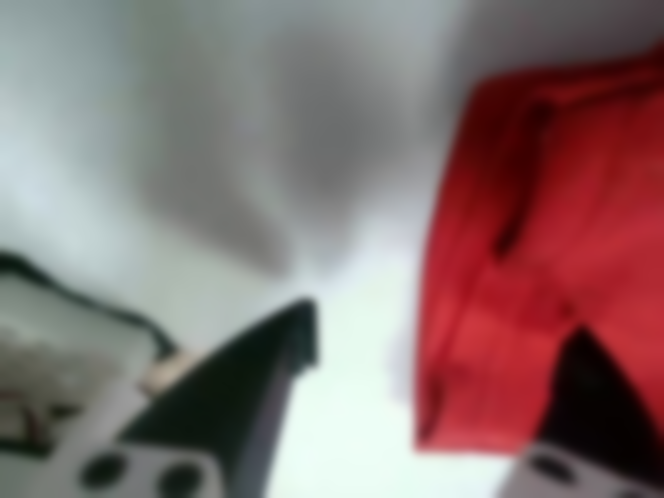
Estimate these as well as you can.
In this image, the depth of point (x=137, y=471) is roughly 71 millimetres.
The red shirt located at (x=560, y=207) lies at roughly 105 millimetres from the camera.
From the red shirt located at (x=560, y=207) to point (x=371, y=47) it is 54 millimetres.
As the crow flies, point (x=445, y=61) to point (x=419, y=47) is 6 millimetres.
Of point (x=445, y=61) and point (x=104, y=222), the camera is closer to point (x=445, y=61).
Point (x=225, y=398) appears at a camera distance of 93 millimetres.
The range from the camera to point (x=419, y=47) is 95 millimetres.
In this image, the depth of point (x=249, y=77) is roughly 103 millimetres.
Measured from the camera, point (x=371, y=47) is 96 millimetres away.
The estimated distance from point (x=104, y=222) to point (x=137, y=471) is 79 millimetres.
